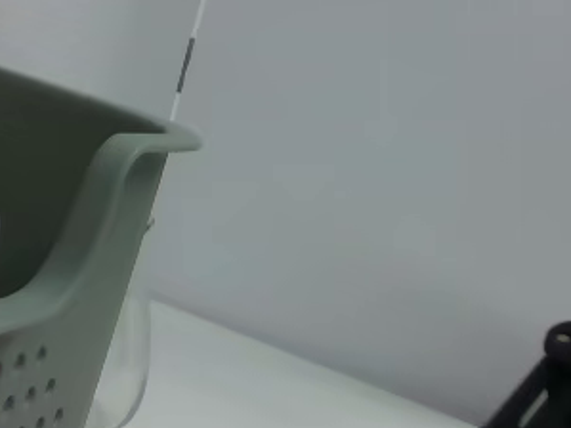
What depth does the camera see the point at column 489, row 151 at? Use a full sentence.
Relative to the camera, the point at column 489, row 151 sits at a depth of 0.842 m.
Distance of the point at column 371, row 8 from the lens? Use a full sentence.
The camera is separated from the point at column 371, row 8 by 0.852 m.
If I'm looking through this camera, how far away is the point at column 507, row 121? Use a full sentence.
Relative to the camera, the point at column 507, row 121 sits at a depth of 0.837 m.
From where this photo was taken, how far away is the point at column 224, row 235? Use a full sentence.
Looking through the camera, the point at column 224, row 235 is about 0.897 m away.
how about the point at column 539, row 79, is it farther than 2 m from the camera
No.
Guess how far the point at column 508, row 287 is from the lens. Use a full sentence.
From the lens, the point at column 508, row 287 is about 0.847 m away.
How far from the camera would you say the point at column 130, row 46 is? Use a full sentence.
The distance from the camera to the point at column 130, row 46 is 0.807 m.
